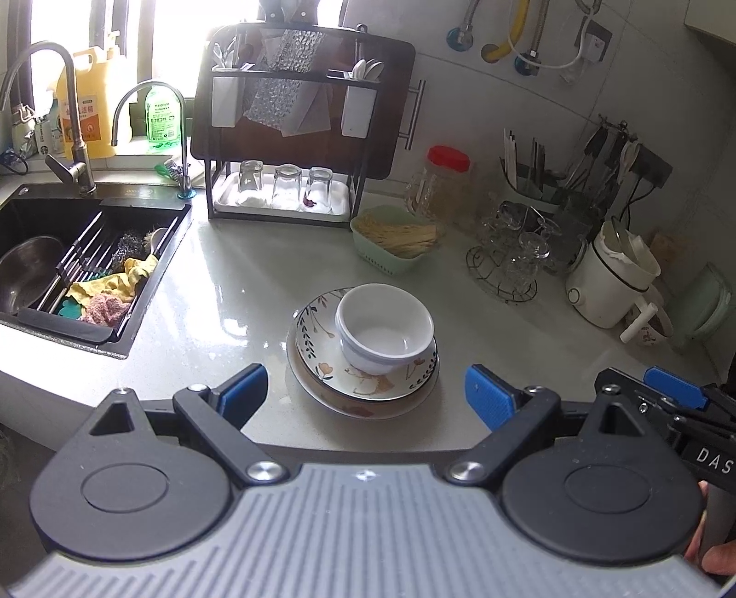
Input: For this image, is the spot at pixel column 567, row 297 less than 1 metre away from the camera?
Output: yes
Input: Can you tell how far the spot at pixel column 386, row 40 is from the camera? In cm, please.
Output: About 53.0 centimetres.
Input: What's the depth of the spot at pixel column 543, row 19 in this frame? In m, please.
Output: The spot at pixel column 543, row 19 sits about 0.472 metres away.
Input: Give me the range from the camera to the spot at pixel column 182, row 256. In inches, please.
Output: About 21.0 inches.
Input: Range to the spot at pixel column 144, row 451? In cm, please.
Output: Roughly 5.6 centimetres from the viewpoint.
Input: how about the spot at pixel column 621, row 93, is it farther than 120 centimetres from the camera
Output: no
